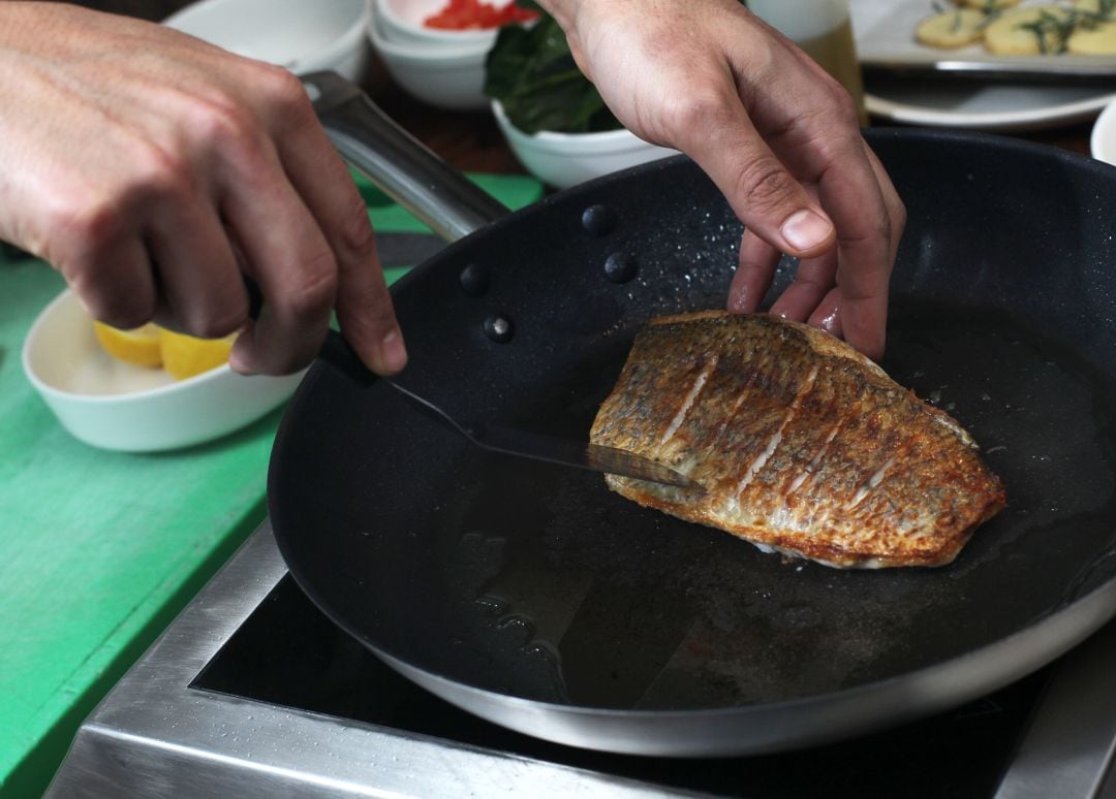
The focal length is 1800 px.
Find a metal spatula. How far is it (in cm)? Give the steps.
Pixel: (517, 437)
Endpoints: (319, 356), (698, 487)
Span in the image = √((698 - 319)² + (487 - 356)²) = 401 px
Actual span ≈ 14.1 cm
Depth = focal length · actual span / span in the image = 1800 · 14.1 / 401 = 63.3 cm
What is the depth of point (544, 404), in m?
0.699
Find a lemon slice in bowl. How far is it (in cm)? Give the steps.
Pixel: (192, 353)
Endpoints: (163, 354), (231, 349)
Span in the image = √((231 - 163)² + (354 - 349)²) = 68 px
Actual span ≈ 3.0 cm
Depth = focal length · actual span / span in the image = 1800 · 3.0 / 68 = 79.4 cm
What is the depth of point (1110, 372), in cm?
63.6
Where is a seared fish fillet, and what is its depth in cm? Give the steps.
Pixel: (795, 445)
Endpoints: (621, 375), (992, 515)
Span in the image = √((992 - 621)² + (515 - 375)²) = 397 px
Actual span ≈ 13.8 cm
Depth = focal length · actual span / span in the image = 1800 · 13.8 / 397 = 62.6 cm
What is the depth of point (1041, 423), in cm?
62.2
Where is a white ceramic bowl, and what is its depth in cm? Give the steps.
Pixel: (136, 390)
Endpoints: (25, 361), (259, 417)
Span in the image = √((259 - 25)² + (417 - 361)²) = 241 px
Actual span ≈ 10.4 cm
Depth = focal length · actual span / span in the image = 1800 · 10.4 / 241 = 77.7 cm
